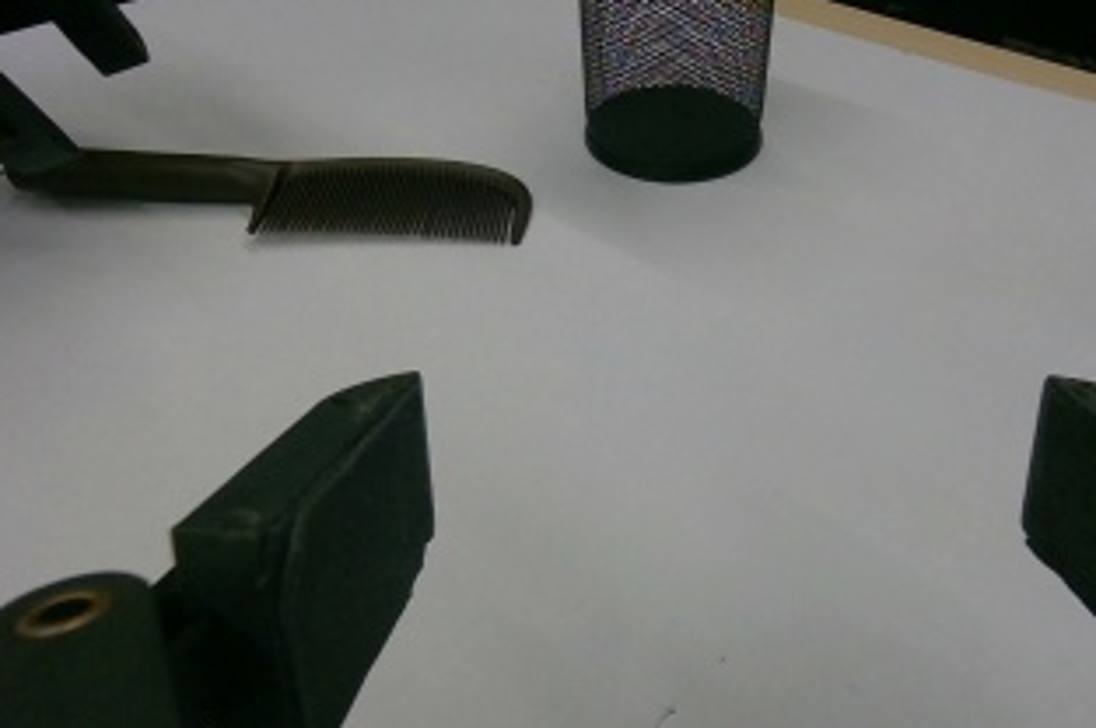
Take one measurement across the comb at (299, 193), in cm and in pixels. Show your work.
True size: about 21.5 cm
Edges: (11, 181), (529, 204)
Size in pixels = sqrt((529 - 11)^2 + (204 - 181)^2) = 519 px
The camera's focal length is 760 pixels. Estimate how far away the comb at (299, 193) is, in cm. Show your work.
Depth = focal length * true size / size in pixels = 760 * 21.5 / 519 = 31.5 cm
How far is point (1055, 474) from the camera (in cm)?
8.9
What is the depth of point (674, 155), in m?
0.324
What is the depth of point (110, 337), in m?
0.258
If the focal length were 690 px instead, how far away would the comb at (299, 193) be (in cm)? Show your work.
Depth = focal length * true size / size in pixels = 690 * 21.5 / 519 = 28.6 cm
